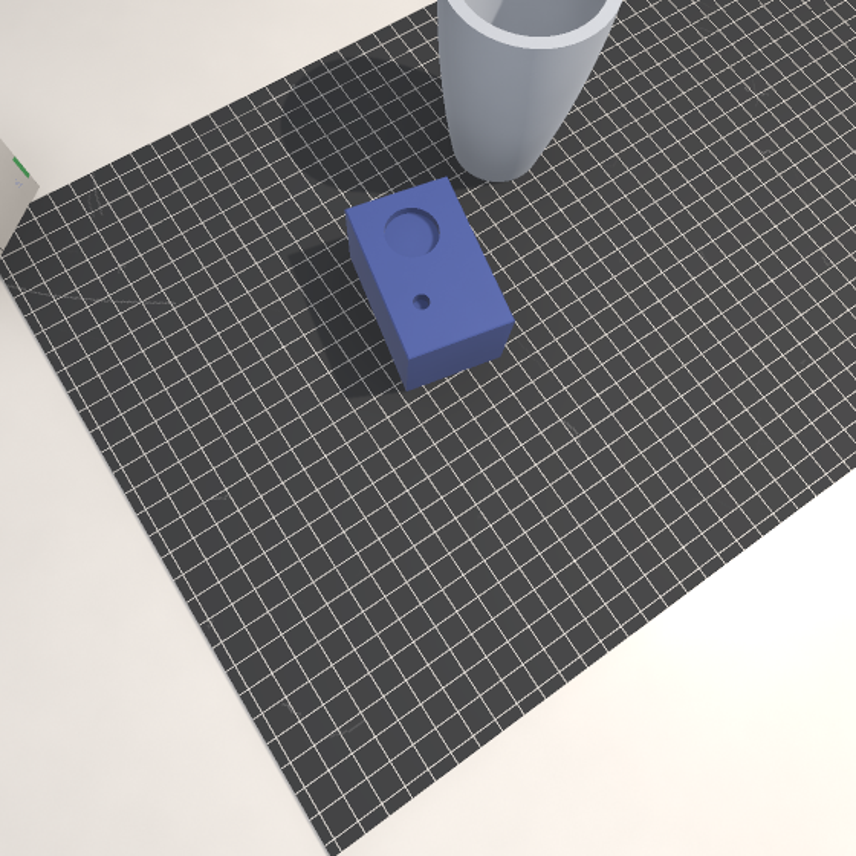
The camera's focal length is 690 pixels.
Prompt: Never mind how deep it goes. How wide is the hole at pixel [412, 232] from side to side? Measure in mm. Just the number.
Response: 21

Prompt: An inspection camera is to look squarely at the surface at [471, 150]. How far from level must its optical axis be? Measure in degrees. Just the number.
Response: 11

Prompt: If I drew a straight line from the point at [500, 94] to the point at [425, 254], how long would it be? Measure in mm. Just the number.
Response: 60

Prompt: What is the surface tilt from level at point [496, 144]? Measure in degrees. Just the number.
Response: 80

